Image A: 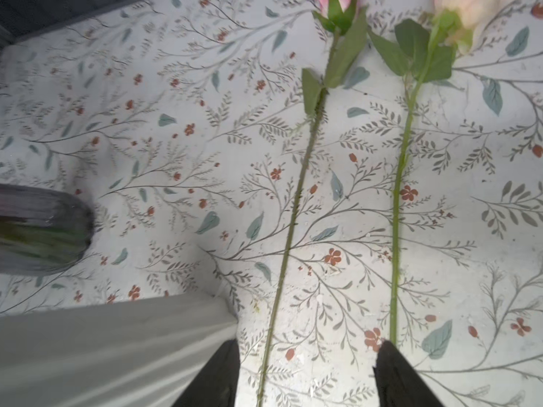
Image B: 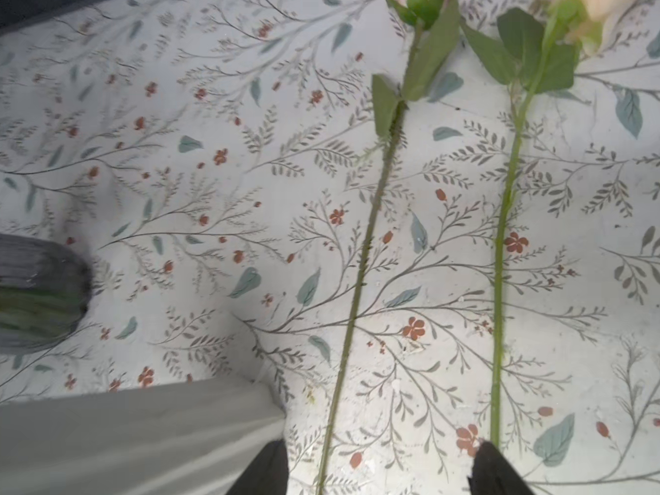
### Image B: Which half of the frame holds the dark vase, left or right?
left

